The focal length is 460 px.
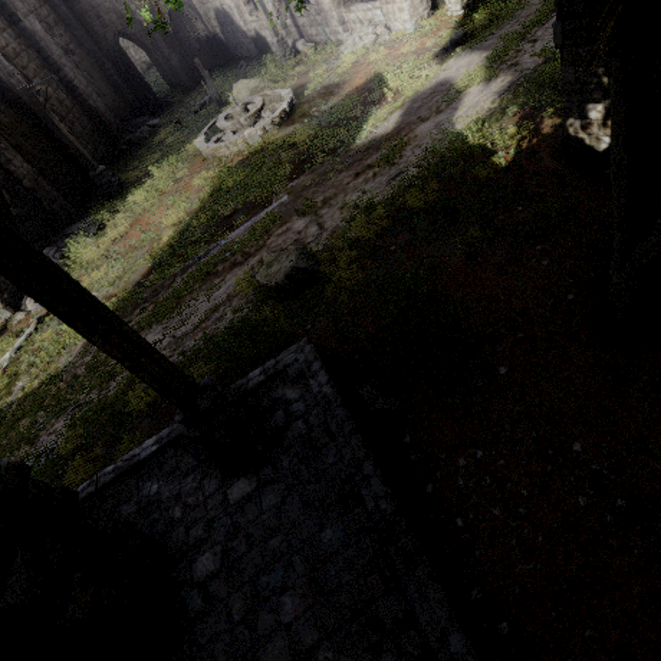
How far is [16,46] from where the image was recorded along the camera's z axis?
21593mm

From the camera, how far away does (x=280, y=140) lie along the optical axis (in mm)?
15310

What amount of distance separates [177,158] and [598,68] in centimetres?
1715

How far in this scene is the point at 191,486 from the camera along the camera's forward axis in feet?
23.5

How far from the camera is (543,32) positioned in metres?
12.3

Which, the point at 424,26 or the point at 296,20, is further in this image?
the point at 296,20

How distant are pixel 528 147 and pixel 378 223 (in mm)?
3757

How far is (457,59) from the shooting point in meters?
13.5

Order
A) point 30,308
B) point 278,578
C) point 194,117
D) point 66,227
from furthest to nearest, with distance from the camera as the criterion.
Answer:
point 194,117
point 66,227
point 30,308
point 278,578

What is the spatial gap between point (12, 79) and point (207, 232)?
538 inches

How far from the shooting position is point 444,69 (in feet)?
44.1

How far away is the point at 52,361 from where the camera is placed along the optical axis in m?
12.9

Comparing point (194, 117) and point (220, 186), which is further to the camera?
point (194, 117)

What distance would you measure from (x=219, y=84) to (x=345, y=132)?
611 inches

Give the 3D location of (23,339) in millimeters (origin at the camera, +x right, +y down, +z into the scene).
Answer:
(-8770, 175, 14414)

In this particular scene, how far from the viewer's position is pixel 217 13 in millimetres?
29143

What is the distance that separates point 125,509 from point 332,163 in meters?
9.70

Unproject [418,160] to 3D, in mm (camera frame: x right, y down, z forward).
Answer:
(2205, -4273, 10984)

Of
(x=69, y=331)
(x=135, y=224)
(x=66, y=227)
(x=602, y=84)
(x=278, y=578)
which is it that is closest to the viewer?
(x=278, y=578)

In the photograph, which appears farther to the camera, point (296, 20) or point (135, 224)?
point (296, 20)

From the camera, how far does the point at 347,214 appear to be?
35.8 feet

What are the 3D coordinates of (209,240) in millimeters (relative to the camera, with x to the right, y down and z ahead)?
(-3420, -2619, 13402)

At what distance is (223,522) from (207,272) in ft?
23.6
